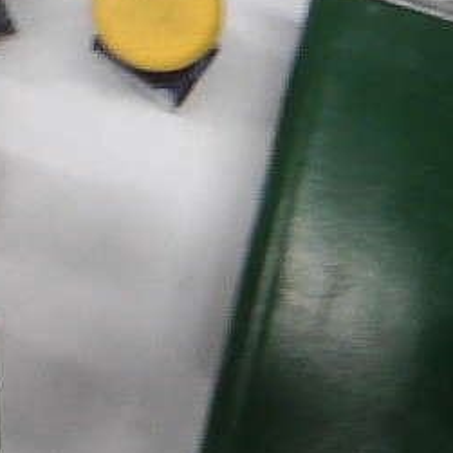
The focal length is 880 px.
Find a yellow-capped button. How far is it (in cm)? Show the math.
Location: (157, 0)
Edges: (94, 6), (222, 6)
Span in pixels = 222 - 94 = 128 px
Real span ~ 3.6 cm
Distance = focal length * real span / span in pixels = 880 * 3.6 / 128 = 24.8 cm
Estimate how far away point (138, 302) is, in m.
0.316
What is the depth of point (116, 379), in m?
0.313
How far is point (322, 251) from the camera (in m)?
0.256
